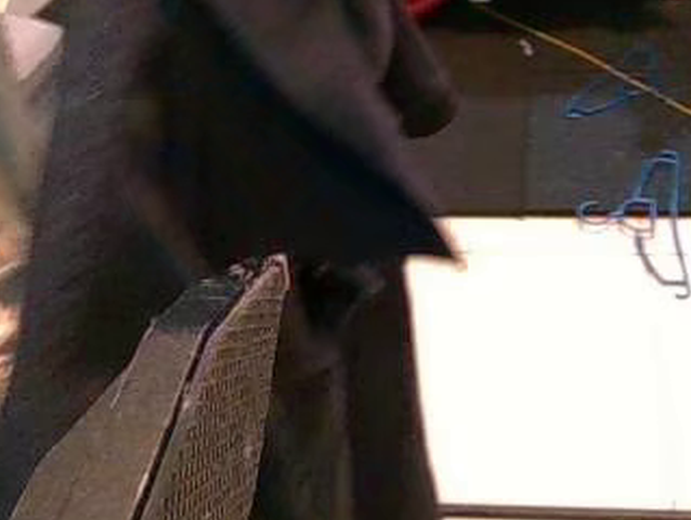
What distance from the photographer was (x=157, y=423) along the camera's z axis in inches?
3.02

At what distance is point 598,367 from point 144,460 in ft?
3.381

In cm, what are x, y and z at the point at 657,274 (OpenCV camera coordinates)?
(41.6, 2.0, 113.6)

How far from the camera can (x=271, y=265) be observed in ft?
0.391

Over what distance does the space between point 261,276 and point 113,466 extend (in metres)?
0.035

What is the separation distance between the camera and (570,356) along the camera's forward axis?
3.497 ft

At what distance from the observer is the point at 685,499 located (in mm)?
911

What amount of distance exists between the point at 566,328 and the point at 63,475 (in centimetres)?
106.8

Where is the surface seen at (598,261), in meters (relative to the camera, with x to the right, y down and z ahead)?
(0.345, 0.003, 1.168)

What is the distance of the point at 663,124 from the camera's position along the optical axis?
135.1 centimetres

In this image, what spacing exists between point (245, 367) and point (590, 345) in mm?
1032

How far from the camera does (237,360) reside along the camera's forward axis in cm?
9.0

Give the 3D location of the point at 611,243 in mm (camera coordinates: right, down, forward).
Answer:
(370, -21, 1187)

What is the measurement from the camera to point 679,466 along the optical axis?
36.96 inches

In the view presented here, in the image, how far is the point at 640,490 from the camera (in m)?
0.927

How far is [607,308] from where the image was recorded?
3.636 ft

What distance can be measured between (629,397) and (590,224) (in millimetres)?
299
